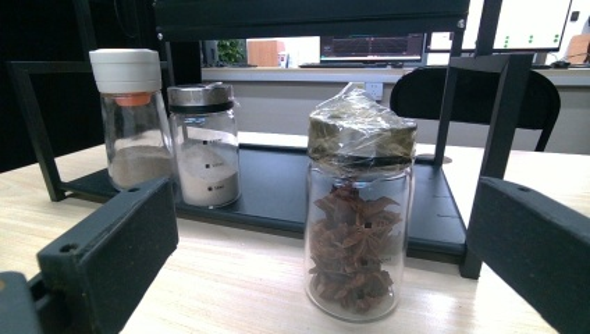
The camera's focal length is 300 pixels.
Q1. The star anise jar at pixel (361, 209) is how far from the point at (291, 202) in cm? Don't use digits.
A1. eighteen centimetres

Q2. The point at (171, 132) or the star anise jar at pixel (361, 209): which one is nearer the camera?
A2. the star anise jar at pixel (361, 209)

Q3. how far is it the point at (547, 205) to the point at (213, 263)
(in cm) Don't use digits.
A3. twenty-four centimetres

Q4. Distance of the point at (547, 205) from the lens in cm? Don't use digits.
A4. seven centimetres

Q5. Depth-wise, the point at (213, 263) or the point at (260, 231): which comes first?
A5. the point at (213, 263)

